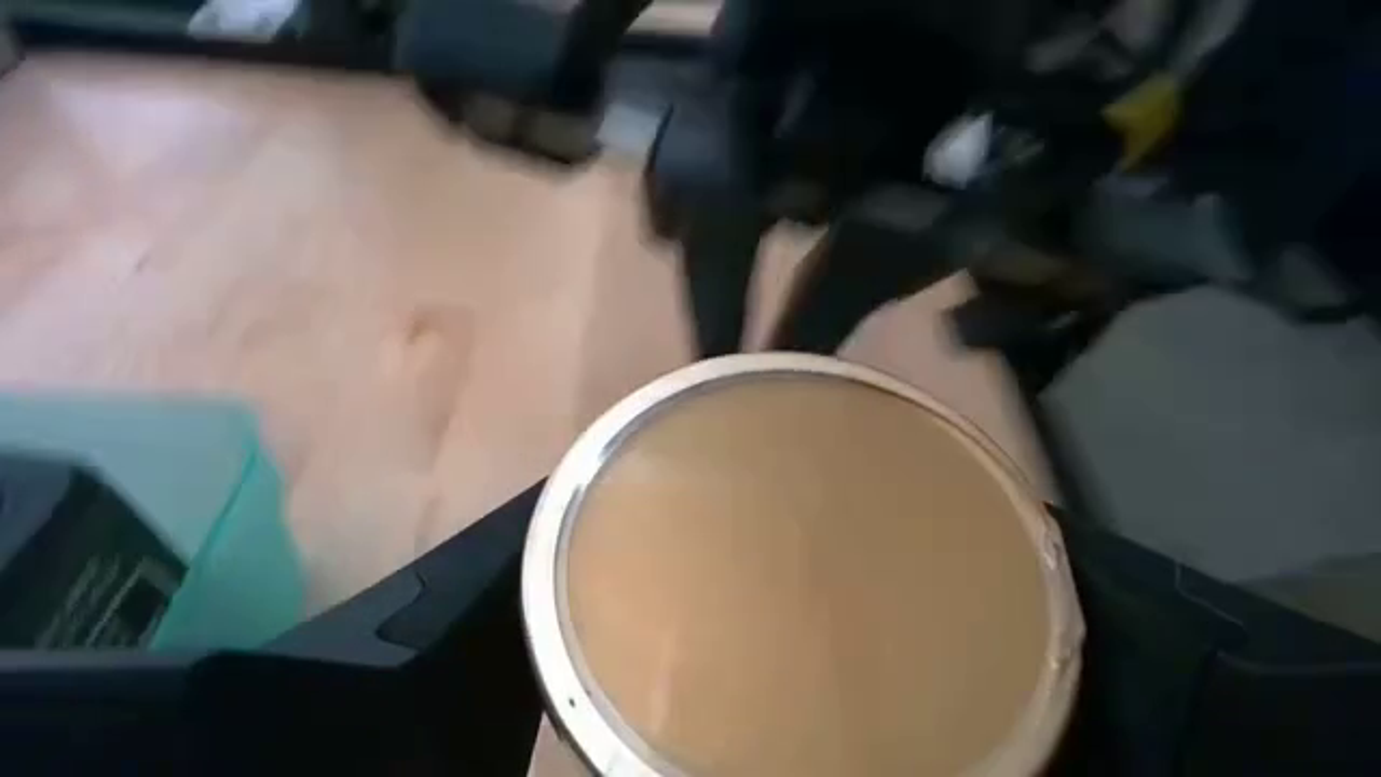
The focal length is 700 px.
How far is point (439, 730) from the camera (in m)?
0.063
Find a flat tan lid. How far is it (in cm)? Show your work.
Location: (799, 564)
Opposite edges: (523, 564), (1069, 564)
Span in the image = 1069 − 523 = 546 px
Actual span ≈ 6.1 cm
Depth = focal length × actual span ÷ span in the image = 700 × 6.1 ÷ 546 = 7.8 cm
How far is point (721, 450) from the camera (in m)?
0.094
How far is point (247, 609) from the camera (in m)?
0.182
